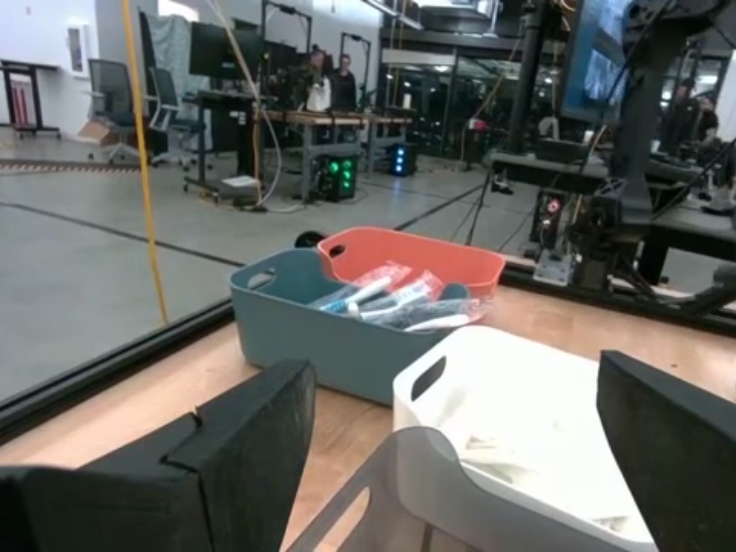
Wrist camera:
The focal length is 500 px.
For alignment with the teal bin at <359, 351>, the direction of travel is left.
Measured along the approach axis, the fingertips are short of the teal bin at <359, 351> by 25.3 centimeters.
